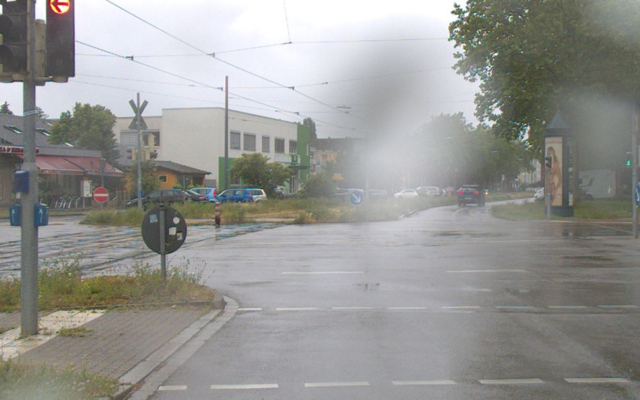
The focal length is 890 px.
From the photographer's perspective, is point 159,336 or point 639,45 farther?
point 639,45

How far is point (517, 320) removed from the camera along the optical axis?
9963 millimetres

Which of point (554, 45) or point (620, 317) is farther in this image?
point (554, 45)

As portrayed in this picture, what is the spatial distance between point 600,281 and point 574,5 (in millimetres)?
38479

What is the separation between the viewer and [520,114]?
2211 inches

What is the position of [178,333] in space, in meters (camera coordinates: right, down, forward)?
(-1.43, 1.29, 9.17)

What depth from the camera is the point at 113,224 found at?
3395 cm

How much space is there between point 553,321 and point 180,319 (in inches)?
165

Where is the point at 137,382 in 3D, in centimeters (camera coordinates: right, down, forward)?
(-143, 136, 710)

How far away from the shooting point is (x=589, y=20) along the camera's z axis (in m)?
49.8

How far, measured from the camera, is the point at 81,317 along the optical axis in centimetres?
1013

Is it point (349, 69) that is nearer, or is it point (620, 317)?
point (620, 317)

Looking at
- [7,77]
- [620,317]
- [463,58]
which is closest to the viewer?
[7,77]

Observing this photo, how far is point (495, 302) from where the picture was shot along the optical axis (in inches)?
460

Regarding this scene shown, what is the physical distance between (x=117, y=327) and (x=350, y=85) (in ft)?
89.3

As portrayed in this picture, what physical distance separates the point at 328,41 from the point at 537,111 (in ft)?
75.4

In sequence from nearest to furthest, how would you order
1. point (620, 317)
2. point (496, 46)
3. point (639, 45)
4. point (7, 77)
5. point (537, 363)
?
1. point (537, 363)
2. point (7, 77)
3. point (620, 317)
4. point (639, 45)
5. point (496, 46)

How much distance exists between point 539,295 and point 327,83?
28175mm

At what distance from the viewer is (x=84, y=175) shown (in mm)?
68435

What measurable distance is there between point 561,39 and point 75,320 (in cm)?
4743

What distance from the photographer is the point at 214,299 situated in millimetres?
10970

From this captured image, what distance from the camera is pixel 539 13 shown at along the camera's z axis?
165ft

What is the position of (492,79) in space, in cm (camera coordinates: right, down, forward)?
(1019, -683, 5248)
